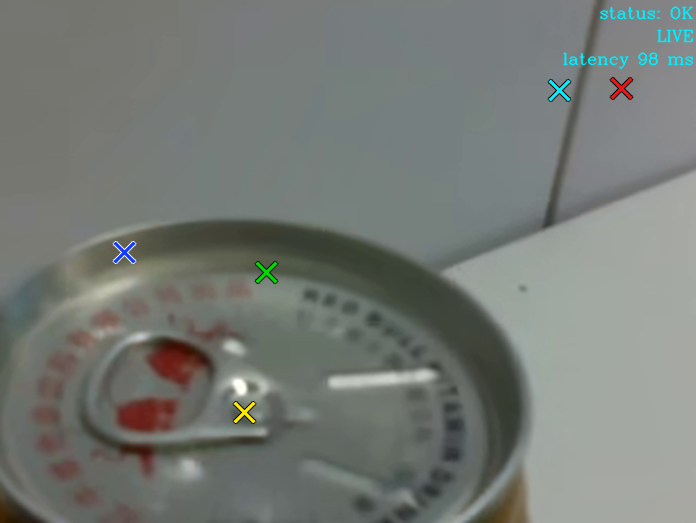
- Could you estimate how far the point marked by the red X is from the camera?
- About 324 millimeters
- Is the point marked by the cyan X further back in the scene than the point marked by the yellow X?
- Yep
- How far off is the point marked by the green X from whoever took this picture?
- About 144 millimeters
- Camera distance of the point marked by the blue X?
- About 138 millimeters
